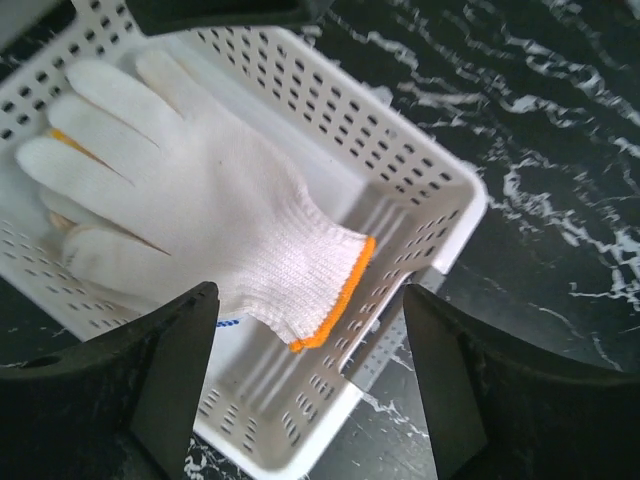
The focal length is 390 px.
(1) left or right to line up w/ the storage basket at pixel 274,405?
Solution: Should be left.
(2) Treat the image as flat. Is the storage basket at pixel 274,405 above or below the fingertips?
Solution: In the image, the storage basket at pixel 274,405 is below the fingertips.
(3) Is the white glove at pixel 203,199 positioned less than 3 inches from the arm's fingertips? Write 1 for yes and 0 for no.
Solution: 0
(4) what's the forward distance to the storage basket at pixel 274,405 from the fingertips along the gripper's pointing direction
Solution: 0.008 metres more.
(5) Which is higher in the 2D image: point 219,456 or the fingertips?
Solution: In the 2D image, the fingertips appear higher than point 219,456.
